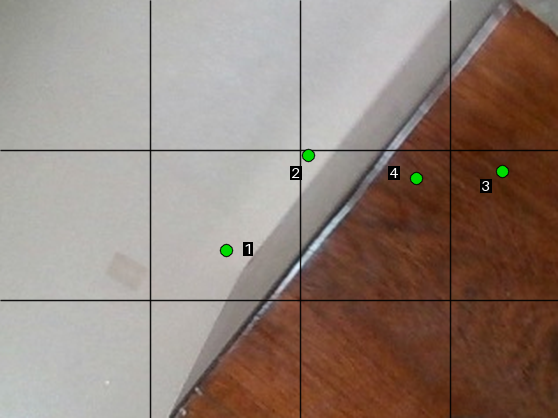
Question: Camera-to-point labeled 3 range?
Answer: approx. 293 millimetres

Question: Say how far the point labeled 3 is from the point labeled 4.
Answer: approx. 37 millimetres

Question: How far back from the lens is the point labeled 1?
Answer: approx. 544 millimetres

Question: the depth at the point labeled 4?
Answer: approx. 299 millimetres

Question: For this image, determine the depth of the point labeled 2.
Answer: approx. 515 millimetres

